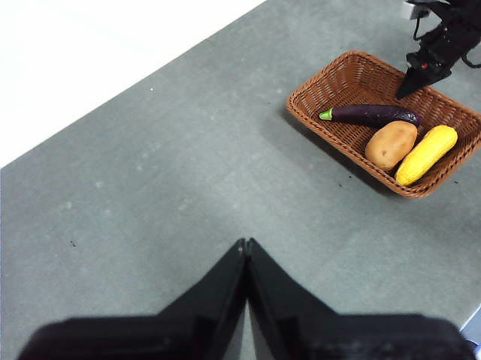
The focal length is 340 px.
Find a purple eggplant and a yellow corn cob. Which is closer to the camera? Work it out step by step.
Purple eggplant: pixel (372, 114), depth ≈ 59.3 cm
Yellow corn cob: pixel (426, 154), depth ≈ 52.3 cm
Compare the depths: 52.3 < 59.3
Closer: yellow corn cob
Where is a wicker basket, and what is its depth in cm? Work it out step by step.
Position in the image: (304, 112)
Edges: (322, 67), (456, 167)
Apparent size = √((456 − 322)² + (167 − 67)²) = 167 px
Actual size ≈ 29.1 cm
Depth = focal length × actual size / apparent size = 340 × 29.1 / 167 = 59.2 cm
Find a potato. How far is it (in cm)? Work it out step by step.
Position in the image: (391, 145)
Edges: (372, 162), (410, 124)
Apparent size = √((410 − 372)² + (162 − 124)²) = 54 px
Actual size ≈ 9.0 cm
Depth = focal length × actual size / apparent size = 340 × 9.0 / 54 = 56.7 cm
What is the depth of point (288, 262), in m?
0.531
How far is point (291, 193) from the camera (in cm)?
59.5
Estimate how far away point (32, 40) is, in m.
0.624
